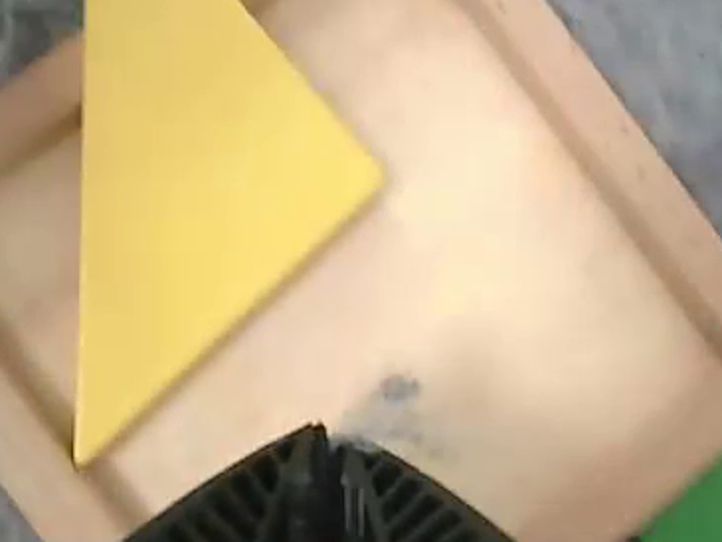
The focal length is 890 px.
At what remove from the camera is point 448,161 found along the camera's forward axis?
0.549ft

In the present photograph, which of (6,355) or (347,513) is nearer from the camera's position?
(347,513)

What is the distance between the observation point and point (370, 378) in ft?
0.524

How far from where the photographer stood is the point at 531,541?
0.514ft

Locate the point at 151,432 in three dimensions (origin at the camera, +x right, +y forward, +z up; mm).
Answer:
(-36, 155, -28)

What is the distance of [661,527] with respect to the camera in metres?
0.157

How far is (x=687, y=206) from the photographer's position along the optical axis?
0.165 m

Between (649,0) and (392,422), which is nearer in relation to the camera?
(392,422)

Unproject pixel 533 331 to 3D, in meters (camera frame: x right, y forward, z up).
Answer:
(0.032, 0.164, -0.011)

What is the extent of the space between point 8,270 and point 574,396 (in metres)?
0.104

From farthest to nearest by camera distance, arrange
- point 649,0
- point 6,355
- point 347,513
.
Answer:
point 649,0 > point 6,355 > point 347,513

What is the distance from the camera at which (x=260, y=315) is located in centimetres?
16.0

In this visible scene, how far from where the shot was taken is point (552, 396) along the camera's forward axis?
163mm

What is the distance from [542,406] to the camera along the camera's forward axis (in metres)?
0.162

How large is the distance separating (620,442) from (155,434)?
0.084 meters

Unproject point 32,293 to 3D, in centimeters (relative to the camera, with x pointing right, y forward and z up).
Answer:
(-5.7, 15.9, -0.4)

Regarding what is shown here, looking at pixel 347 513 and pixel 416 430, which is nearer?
pixel 347 513

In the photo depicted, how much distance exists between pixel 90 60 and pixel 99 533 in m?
0.081

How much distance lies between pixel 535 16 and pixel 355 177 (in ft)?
0.149

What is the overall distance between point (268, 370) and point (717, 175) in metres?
0.095

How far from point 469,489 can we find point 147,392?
0.196 ft

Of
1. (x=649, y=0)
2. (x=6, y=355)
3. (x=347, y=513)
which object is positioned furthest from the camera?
(x=649, y=0)

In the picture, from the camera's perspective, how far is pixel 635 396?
0.165m
